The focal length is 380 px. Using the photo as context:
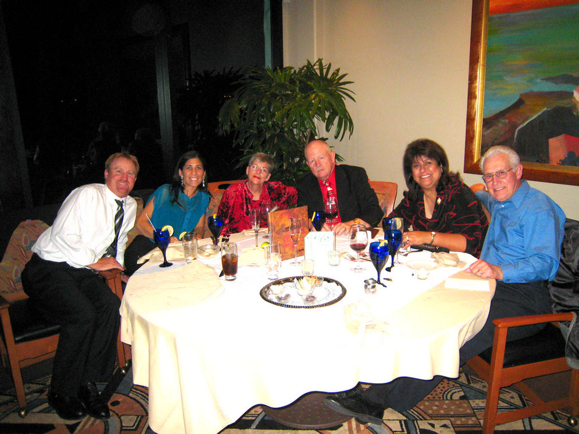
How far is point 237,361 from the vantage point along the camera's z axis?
1133 mm

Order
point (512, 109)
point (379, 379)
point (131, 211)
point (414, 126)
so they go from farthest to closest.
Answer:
point (414, 126)
point (512, 109)
point (131, 211)
point (379, 379)

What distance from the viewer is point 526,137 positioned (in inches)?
116

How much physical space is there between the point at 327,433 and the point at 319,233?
3.22ft

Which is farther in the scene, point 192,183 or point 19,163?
point 19,163

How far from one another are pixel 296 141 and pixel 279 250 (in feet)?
7.91

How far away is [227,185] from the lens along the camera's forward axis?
12.2 ft

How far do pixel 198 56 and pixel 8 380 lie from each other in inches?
145

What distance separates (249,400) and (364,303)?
0.47 meters

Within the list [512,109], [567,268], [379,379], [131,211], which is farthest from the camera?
[512,109]

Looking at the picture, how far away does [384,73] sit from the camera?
398 centimetres

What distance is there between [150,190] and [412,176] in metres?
2.57

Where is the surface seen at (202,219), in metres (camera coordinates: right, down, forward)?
(-0.64, 0.02, 2.79)

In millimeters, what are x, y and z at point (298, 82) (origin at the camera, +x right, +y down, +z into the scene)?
(93, -1346, 3816)

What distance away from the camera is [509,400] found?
2.06 m

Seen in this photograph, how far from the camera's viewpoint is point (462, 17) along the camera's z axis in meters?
3.24

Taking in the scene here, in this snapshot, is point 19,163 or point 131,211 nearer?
point 131,211

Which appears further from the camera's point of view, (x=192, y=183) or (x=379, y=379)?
(x=192, y=183)

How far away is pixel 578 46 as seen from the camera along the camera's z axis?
256 centimetres

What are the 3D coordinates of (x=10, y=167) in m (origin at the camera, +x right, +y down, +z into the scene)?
(-2.33, -0.41, 3.18)

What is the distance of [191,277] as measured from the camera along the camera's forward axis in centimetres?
162

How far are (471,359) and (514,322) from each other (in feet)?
1.36

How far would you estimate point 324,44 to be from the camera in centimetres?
461
